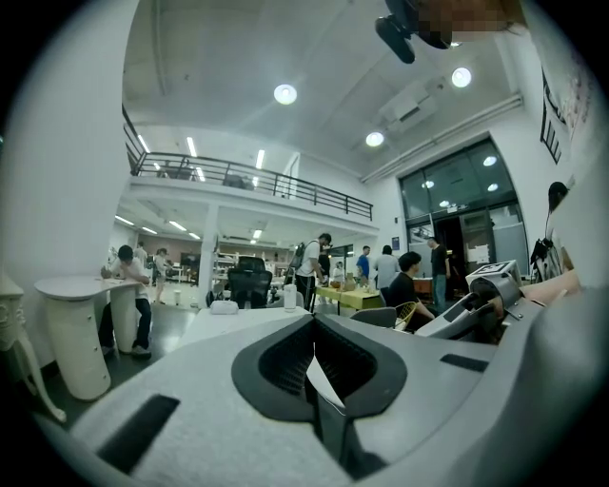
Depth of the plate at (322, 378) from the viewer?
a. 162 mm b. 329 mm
b. 329 mm
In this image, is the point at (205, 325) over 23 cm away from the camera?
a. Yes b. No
a. Yes
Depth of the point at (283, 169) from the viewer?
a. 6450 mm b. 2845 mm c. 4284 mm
a. 6450 mm
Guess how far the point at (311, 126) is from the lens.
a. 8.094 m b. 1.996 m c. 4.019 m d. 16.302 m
c. 4.019 m
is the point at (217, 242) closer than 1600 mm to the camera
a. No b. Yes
a. No
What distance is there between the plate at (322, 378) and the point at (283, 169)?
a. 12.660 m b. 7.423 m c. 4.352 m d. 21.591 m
b. 7.423 m
